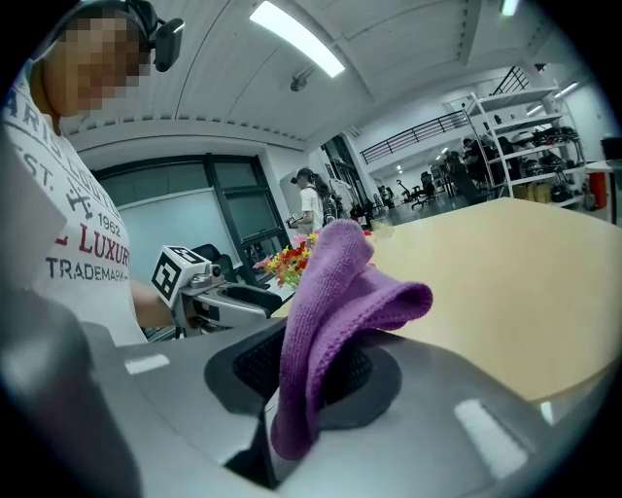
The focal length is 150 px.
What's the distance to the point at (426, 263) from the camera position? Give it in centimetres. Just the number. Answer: 37.5
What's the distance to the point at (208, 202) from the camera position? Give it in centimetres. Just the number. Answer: 187.9
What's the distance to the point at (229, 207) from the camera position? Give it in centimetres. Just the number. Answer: 211.3
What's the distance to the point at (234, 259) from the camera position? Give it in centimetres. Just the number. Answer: 205.1
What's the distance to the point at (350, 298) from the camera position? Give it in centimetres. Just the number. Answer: 7.8
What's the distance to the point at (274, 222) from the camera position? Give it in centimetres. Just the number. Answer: 272.2
